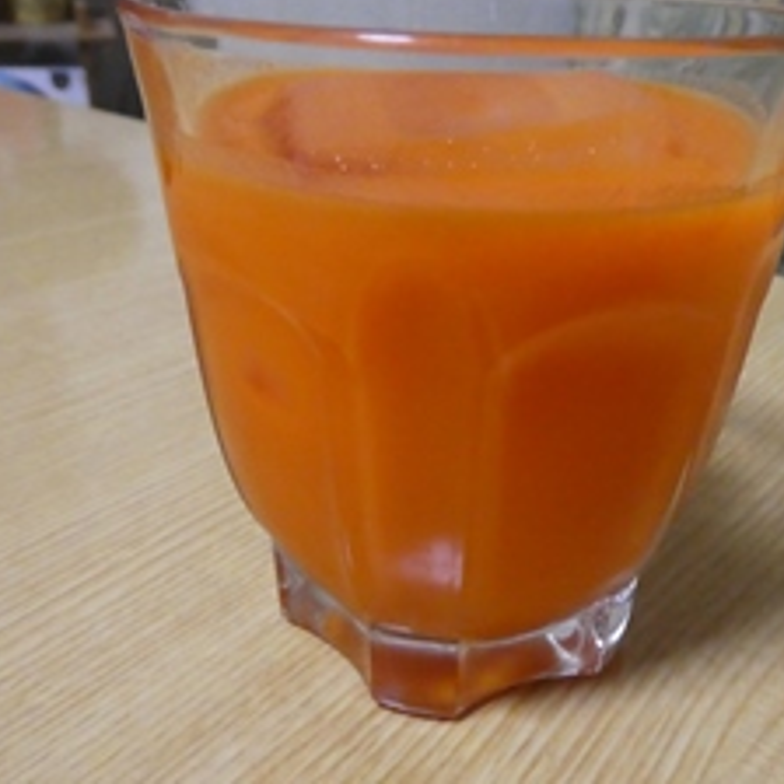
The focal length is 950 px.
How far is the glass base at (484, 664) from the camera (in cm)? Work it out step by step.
Endpoints: (278, 598), (627, 628)
True span ≈ 5.4 cm
Span in pixels = √((627 - 278)² + (628 - 598)²) = 350 px
Distance = focal length · true span / span in pixels = 950 · 5.4 / 350 = 14.7 cm
